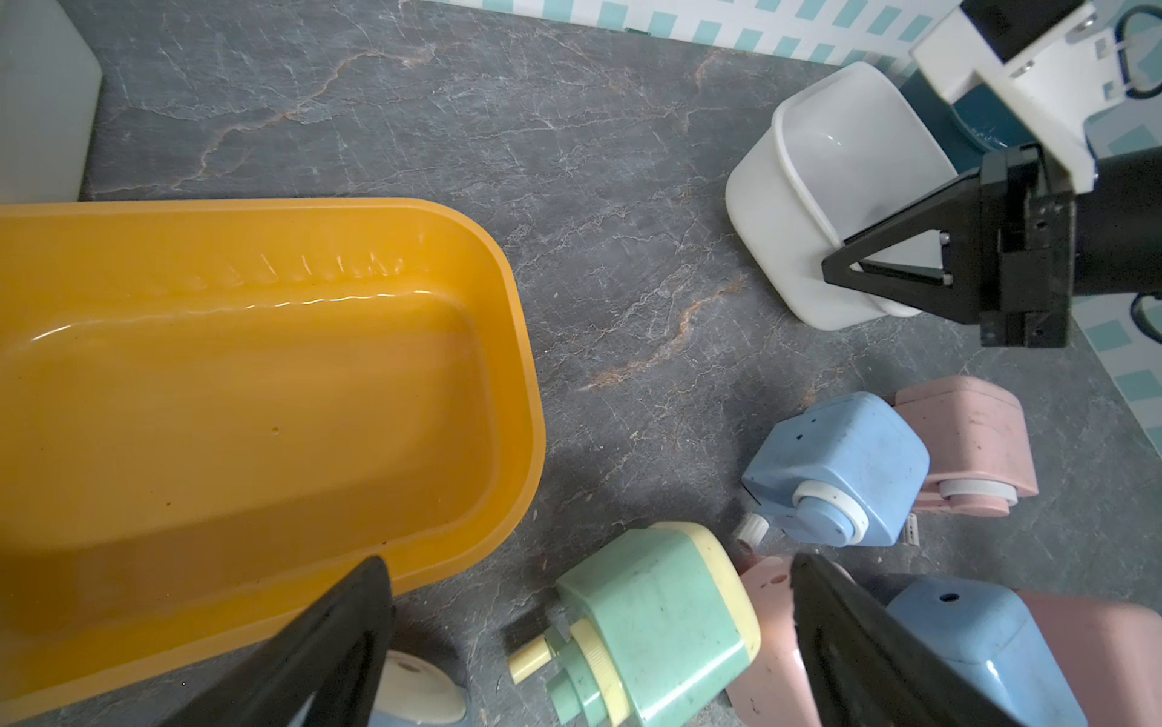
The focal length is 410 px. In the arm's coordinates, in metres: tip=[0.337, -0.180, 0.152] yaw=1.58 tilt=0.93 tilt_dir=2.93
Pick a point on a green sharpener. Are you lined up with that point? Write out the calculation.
Green sharpener: pixel (653, 623)
Where the gripper would land, going straight down: (512, 565)
Error right in the picture ≈ 0.046 m
Error up in the picture ≈ -0.017 m
Picture right, in the arm's axes = (cos(yaw), sin(yaw)) = (cos(1.58), sin(1.58)) = (-0.009, 1.000)
Picture up, in the arm's axes = (-sin(yaw), cos(yaw)) = (-1.000, -0.009)
Move = error right × picture right + error up × picture up = 0.046 × (-0.009, 1.000) + (-0.017) × (-1.000, -0.009) = (0.017, 0.046) m
Goal = tip + move = (0.337, -0.180) + (0.017, 0.046) = (0.354, -0.134) m
Distance to move = √(0.017² + 0.046²) = 0.049 m
Lined up (within 0.02 m)? 0.049 ≥ 0.02, so no
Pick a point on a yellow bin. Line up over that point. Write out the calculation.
Yellow bin: pixel (252, 208)
Where the gripper would land, going straight down: (512, 565)
Error right in the picture ≈ -0.134 m
Error up in the picture ≈ 0.136 m
Picture right, in the arm's axes = (cos(yaw), sin(yaw)) = (cos(1.58), sin(1.58)) = (-0.009, 1.000)
Picture up, in the arm's axes = (-sin(yaw), cos(yaw)) = (-1.000, -0.009)
Move = error right × picture right + error up × picture up = -0.134 × (-0.009, 1.000) + 0.136 × (-1.000, -0.009) = (-0.135, -0.135) m
Goal = tip + move = (0.337, -0.180) + (-0.135, -0.135) = (0.202, -0.315) m
Distance to move = √((-0.135)² + (-0.135)²) = 0.191 m
Already lined up (within 0.02 m)? 0.191 ≥ 0.02, so no
